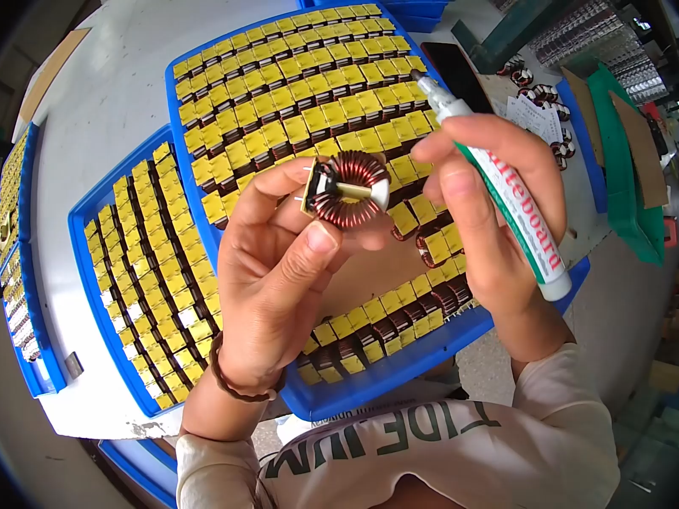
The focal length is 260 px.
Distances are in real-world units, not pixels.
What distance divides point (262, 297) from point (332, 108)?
18.3 cm

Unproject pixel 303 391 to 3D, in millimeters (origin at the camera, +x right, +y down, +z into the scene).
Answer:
(-37, 135, 234)

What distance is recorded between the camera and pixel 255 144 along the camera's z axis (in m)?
0.209

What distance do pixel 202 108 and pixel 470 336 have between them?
35.1cm

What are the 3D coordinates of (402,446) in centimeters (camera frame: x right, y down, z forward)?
(5.4, 17.4, 18.6)

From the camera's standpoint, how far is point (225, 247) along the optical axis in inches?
5.29

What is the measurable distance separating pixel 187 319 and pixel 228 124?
20.2 cm

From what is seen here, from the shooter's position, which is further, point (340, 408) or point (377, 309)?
point (377, 309)

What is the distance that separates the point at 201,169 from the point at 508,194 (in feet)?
0.757

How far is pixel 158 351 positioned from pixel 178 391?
5.3cm

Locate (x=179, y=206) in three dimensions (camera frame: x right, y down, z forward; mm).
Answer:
(-174, -51, 243)

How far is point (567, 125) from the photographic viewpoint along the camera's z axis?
1.148 feet

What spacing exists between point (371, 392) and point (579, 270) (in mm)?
798

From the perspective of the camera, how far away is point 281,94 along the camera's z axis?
0.688ft

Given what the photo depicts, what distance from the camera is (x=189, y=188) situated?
208 millimetres

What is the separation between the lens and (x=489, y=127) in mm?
74

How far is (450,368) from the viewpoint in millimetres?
390

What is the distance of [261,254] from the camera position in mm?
138

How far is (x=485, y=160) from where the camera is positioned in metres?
0.089
